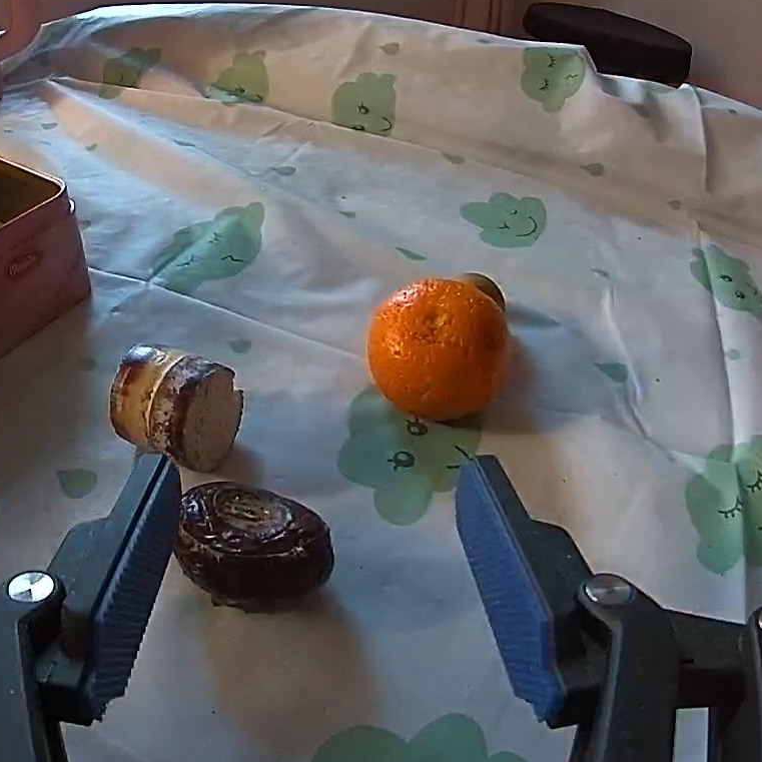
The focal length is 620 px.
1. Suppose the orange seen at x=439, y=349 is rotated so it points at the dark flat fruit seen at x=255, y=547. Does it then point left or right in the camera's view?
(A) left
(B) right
A
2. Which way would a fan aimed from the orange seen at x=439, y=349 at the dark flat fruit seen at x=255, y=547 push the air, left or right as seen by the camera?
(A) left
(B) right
A
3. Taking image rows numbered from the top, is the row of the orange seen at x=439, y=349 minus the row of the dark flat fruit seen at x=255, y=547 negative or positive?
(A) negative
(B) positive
A
